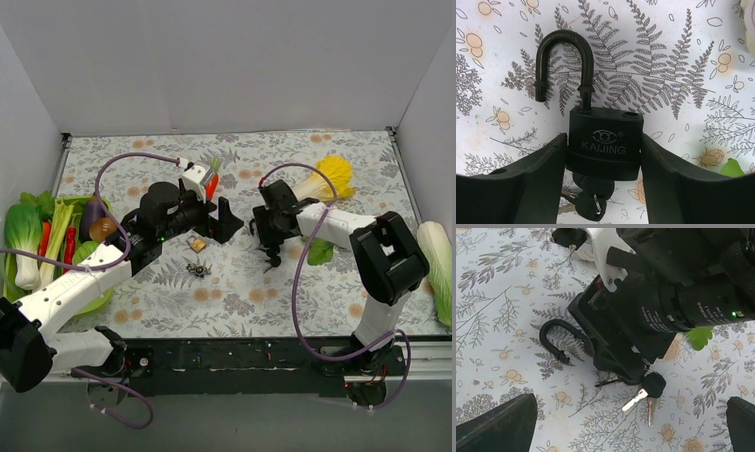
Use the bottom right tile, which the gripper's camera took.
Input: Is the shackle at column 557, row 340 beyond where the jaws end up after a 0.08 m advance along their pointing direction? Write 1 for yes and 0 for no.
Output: 1
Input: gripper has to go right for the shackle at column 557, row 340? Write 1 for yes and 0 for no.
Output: 0
